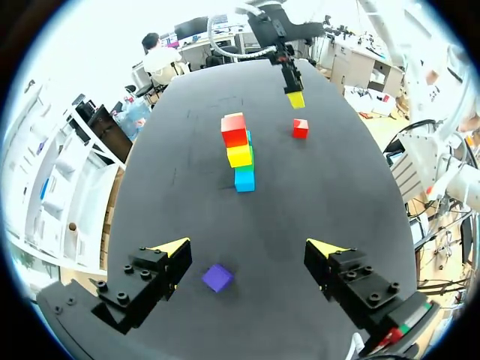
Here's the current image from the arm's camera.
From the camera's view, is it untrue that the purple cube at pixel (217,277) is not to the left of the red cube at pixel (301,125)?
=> Yes
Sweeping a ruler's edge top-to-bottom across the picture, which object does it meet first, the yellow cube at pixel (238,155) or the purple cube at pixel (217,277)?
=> The yellow cube
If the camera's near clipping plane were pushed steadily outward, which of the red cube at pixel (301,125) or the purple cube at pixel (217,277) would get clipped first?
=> The purple cube
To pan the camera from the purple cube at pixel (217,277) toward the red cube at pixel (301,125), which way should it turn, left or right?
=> Right
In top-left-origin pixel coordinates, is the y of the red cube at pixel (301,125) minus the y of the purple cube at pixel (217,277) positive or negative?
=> Negative
